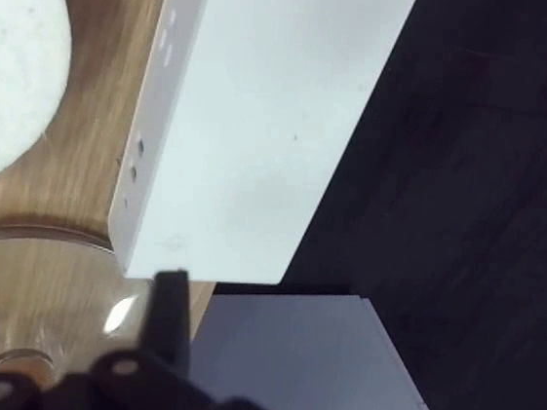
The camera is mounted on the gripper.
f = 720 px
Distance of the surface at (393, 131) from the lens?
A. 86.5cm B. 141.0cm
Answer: B. 141.0cm
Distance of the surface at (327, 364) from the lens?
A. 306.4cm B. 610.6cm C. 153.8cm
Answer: C. 153.8cm
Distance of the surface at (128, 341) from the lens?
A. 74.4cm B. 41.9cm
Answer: B. 41.9cm
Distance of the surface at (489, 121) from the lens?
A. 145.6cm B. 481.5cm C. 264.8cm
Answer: A. 145.6cm
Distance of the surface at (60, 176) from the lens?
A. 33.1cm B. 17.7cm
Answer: A. 33.1cm
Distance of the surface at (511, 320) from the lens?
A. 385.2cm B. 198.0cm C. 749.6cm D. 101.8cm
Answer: B. 198.0cm
